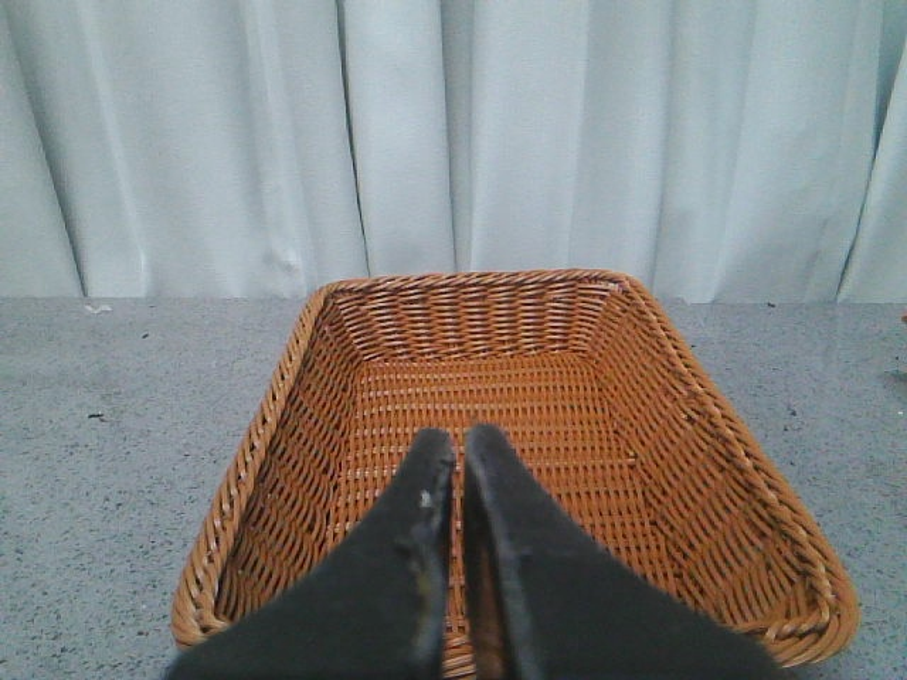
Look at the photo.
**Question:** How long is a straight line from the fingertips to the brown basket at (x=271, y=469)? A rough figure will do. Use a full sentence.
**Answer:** The brown basket at (x=271, y=469) is located 240 millimeters from the end effector's fingertips.

